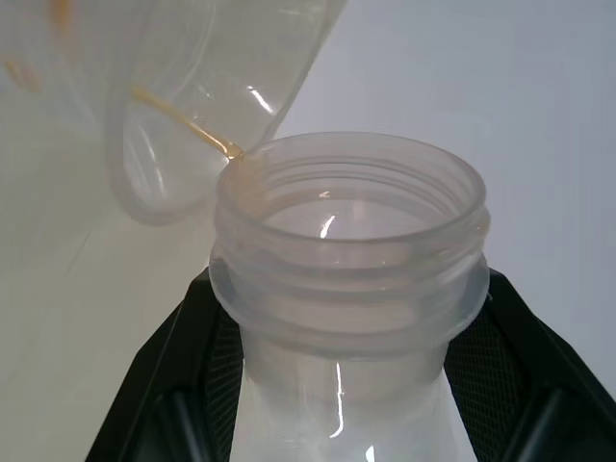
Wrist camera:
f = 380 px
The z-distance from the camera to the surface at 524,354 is 0.06 m.
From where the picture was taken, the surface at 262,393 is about 0.09 m away.
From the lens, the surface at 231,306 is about 0.07 m away.
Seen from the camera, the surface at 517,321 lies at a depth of 0.07 m.
